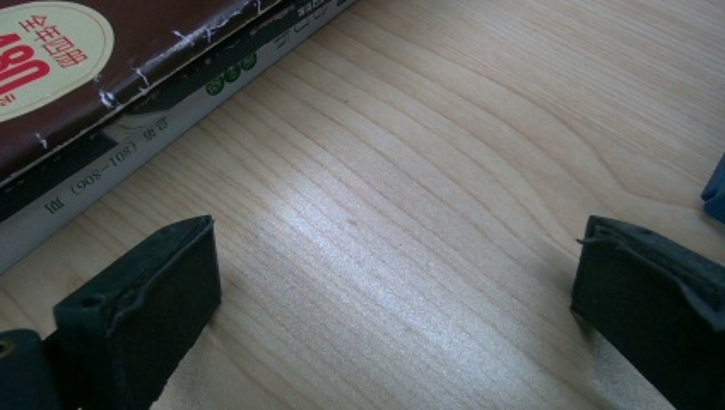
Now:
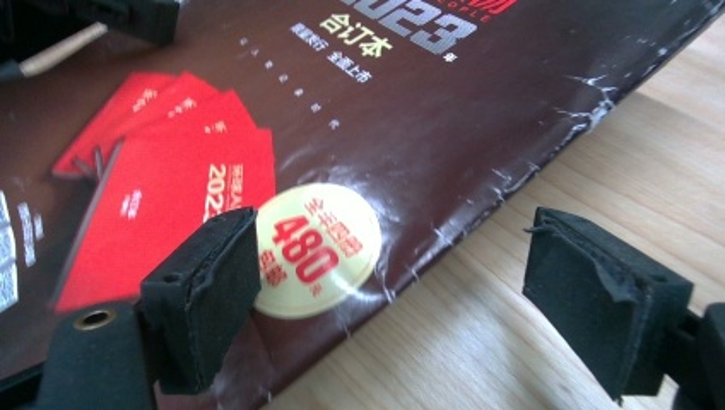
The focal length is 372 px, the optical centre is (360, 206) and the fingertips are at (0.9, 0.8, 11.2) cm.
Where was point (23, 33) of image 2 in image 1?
out of view
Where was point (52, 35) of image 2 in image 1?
out of view
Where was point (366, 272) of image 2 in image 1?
[83, 80]
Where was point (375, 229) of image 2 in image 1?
[108, 42]
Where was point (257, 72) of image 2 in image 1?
out of view
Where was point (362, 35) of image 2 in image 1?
out of view
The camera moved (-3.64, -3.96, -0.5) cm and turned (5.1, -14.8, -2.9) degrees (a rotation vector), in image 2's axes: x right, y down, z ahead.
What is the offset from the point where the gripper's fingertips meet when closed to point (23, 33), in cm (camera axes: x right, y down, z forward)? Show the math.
Same point in image 1: out of view, so can't triangulate
Estimated depth: about 17.4 cm
Right of the camera = (x - centre x) * depth / focal length = (23 - 360) * 17.4 / 372 = -15.8 cm
Down from the camera = (y - centre y) * depth / focal length = (33 - 206) * 17.4 / 372 = -8.1 cm
Offset = (right, down, depth) - fingertips = (-15.8, -8.1, 17.4) - (0.9, 0.8, 11.2) = (-16.7, -8.9, 6.2) cm
Would the fingertips close on that exact spot? no
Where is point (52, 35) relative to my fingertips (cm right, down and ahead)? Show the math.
Same point in image 1: out of view, so can't triangulate
Estimated depth: about 17.8 cm
Right of the camera: about -14.9 cm
Down from the camera: about -8.3 cm
Offset = (right, down, depth) - fingertips = (-14.9, -8.3, 17.8) - (0.9, 0.8, 11.2) = (-15.8, -9.1, 6.6) cm
Would the fingertips close on that exact spot? no
